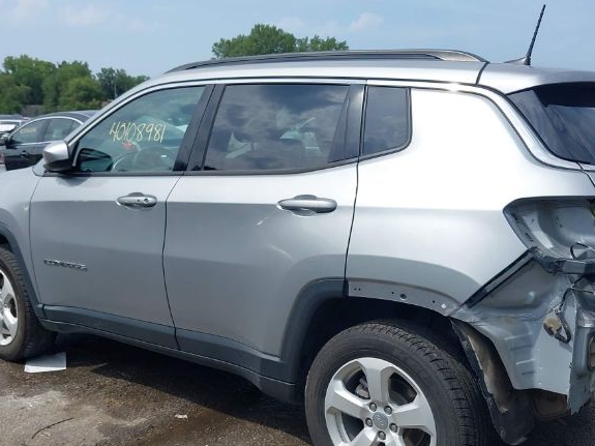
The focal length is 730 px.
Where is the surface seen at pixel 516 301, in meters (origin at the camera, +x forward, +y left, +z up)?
(2.75, -0.83, -0.30)

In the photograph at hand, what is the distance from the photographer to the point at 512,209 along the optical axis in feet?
9.06

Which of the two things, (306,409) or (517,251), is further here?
(306,409)

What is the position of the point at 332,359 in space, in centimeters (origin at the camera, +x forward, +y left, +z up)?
(318, -15, -60)

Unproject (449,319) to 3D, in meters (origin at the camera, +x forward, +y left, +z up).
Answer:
(2.92, -0.61, -0.39)

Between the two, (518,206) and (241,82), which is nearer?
(518,206)

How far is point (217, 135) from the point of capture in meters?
3.84

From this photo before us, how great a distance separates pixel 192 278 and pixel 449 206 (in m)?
1.47

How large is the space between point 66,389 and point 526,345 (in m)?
3.04

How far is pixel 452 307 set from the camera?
2.82m

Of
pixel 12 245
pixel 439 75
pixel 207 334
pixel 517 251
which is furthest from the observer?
pixel 12 245

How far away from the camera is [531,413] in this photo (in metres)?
2.94

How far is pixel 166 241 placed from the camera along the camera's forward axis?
12.6 feet

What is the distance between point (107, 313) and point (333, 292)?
1.70 meters

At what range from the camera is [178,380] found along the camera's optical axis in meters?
4.78

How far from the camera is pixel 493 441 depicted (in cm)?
389

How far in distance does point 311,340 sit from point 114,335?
4.80 ft

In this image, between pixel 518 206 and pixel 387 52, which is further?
pixel 387 52

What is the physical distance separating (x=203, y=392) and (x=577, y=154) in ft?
8.92

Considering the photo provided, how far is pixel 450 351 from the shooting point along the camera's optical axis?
2945mm

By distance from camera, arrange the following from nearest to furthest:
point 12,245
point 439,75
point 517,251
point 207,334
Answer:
point 517,251
point 439,75
point 207,334
point 12,245

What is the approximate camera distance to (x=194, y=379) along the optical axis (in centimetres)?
479

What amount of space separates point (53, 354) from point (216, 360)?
202 centimetres
